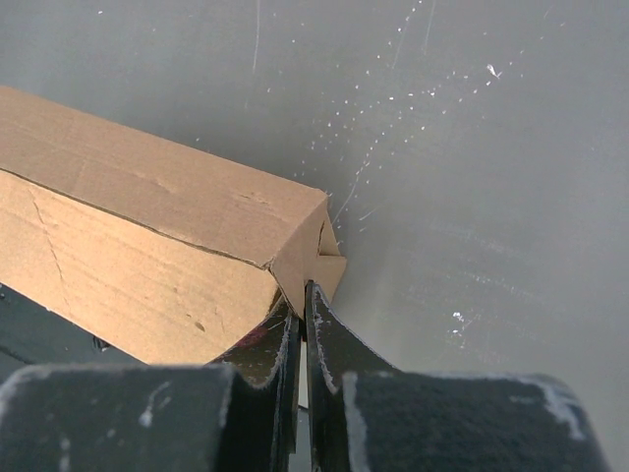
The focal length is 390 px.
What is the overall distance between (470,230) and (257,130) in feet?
0.654

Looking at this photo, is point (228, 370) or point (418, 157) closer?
point (228, 370)

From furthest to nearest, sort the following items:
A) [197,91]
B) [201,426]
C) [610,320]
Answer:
[197,91] → [610,320] → [201,426]

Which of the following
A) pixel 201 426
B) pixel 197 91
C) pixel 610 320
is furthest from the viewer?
pixel 197 91

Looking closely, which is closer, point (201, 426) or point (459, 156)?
point (201, 426)

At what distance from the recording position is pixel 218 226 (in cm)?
13.5

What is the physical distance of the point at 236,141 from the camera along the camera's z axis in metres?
0.343

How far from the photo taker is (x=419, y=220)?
31.3 centimetres

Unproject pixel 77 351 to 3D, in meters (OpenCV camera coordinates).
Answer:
(-0.226, 0.107, 0.363)

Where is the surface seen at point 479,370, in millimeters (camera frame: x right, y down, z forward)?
(130, 103, 301)

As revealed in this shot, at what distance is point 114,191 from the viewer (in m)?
0.151

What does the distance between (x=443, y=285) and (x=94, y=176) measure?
254 millimetres

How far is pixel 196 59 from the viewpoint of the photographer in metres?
0.353

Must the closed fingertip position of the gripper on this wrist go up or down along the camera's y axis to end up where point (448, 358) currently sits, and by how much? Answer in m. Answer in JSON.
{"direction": "down", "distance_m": 0.075}

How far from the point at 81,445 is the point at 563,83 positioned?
1.204 feet

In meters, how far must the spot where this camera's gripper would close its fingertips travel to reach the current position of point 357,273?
0.177

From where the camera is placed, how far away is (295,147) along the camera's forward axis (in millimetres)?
333

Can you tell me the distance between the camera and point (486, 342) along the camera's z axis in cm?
30.1

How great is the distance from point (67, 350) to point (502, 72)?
45.9cm

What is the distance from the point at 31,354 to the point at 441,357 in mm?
383

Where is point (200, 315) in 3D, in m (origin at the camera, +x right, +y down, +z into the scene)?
(-0.044, 0.029, 0.146)

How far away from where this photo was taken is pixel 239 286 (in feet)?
0.457

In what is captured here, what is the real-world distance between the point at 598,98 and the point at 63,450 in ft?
1.227

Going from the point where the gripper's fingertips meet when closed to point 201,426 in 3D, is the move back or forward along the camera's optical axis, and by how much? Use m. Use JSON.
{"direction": "back", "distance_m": 0.119}

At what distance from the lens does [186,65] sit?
1.163ft

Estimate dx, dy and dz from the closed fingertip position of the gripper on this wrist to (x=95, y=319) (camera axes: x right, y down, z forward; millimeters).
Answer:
(-88, 13, 12)

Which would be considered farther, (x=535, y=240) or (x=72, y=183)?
(x=535, y=240)
